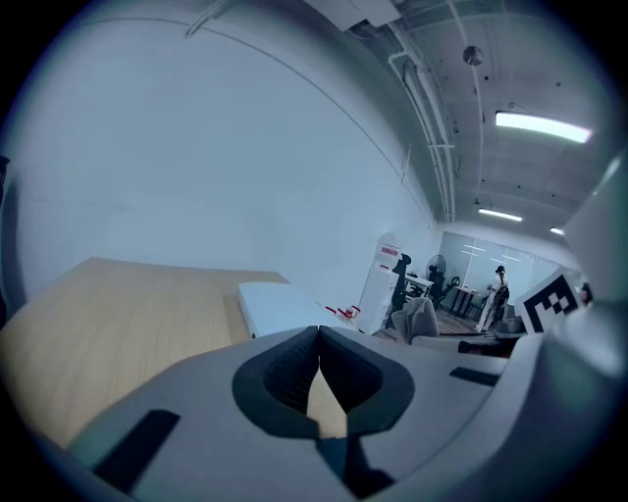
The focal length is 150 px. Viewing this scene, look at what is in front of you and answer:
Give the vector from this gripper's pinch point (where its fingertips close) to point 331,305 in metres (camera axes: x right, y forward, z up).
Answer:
(0.140, 1.340, -0.475)

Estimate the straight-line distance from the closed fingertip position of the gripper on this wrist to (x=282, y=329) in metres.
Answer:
0.24

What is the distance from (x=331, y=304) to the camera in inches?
56.94

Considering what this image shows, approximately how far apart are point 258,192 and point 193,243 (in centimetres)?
45.2

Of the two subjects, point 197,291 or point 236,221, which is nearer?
point 197,291

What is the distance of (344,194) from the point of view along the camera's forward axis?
1225 mm

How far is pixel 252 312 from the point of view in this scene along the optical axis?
0.34 metres

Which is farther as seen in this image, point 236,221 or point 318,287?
point 318,287

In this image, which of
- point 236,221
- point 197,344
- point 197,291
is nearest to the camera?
point 197,344

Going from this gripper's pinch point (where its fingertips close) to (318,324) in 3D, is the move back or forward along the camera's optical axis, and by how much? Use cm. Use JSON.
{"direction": "forward", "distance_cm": 25.1}

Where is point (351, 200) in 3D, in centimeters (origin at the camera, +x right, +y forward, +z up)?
(32.2, 129.4, 48.5)

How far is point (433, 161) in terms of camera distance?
6.106 feet

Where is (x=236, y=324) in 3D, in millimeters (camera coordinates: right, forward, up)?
(-218, 357, -195)

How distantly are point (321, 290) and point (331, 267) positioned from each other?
0.754 feet

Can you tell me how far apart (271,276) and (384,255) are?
141.1cm

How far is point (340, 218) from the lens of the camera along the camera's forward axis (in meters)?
1.26

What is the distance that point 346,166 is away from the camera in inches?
45.87

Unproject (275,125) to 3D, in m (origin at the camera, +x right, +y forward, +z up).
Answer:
(-0.254, 0.731, 0.788)

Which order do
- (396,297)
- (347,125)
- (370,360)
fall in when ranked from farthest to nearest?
(396,297) → (347,125) → (370,360)

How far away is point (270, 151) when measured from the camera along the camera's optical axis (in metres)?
0.77

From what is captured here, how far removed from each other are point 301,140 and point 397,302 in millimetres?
2296

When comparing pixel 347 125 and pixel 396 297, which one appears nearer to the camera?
pixel 347 125

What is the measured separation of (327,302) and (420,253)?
9.895ft

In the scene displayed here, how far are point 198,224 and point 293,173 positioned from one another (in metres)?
0.65

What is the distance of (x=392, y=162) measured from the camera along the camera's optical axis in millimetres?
1615

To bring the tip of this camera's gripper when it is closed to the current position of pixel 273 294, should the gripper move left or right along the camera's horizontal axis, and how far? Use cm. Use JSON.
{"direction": "left", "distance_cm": 14.8}

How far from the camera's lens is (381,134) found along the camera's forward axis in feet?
4.51
